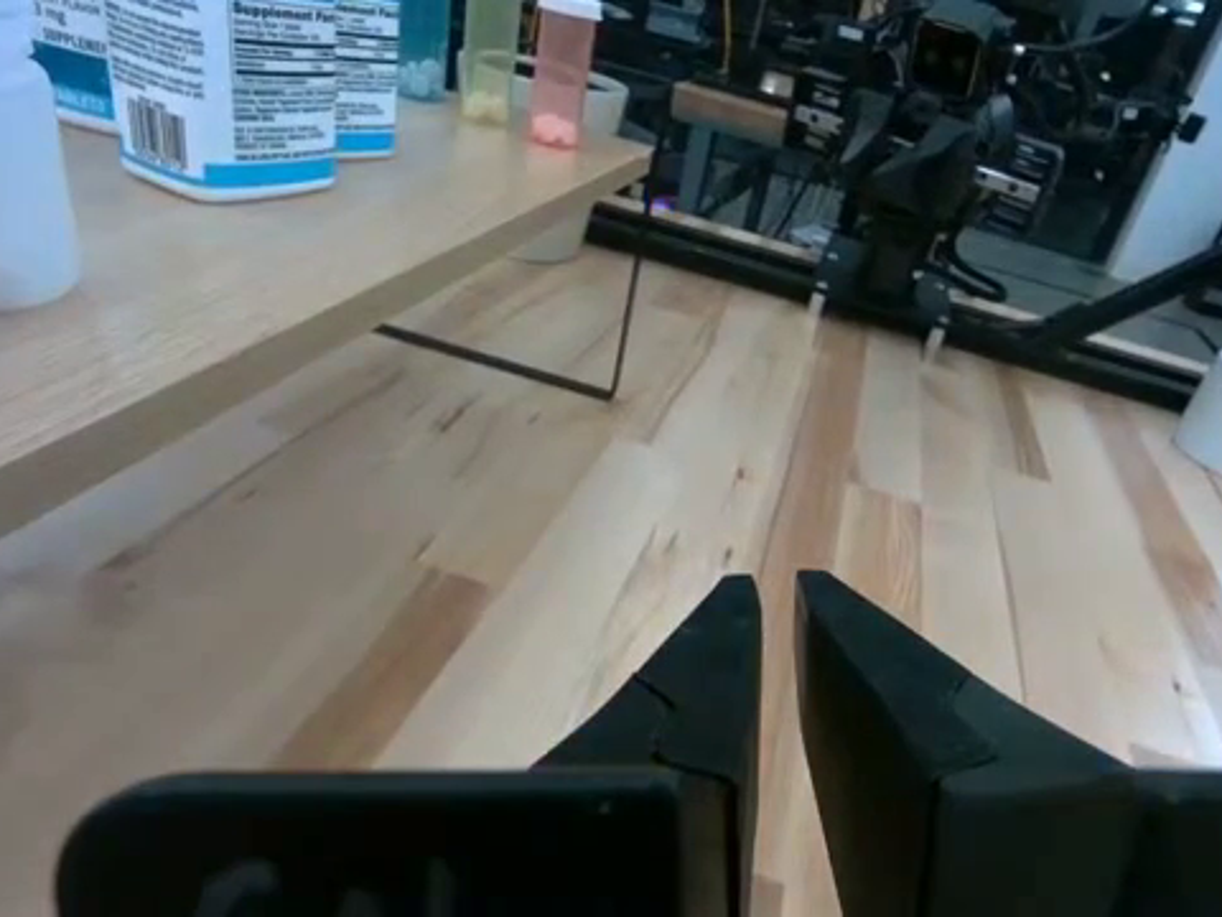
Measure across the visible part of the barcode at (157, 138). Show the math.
True span ≈ 1.5 cm
Edge pixels: (155, 104), (159, 165)
Span in pixels = √((159 − 155)² + (165 − 104)²) = 61 px
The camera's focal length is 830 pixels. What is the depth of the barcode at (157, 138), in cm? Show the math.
Depth = focal length × true span ÷ span in pixels = 830 × 1.5 ÷ 61 = 20.4 cm
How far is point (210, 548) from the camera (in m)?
0.32
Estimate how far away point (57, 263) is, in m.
0.16
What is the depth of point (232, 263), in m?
0.19
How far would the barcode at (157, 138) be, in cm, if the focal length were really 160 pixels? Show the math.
Depth = focal length × true span ÷ span in pixels = 160 × 1.5 ÷ 61 = 3.9 cm
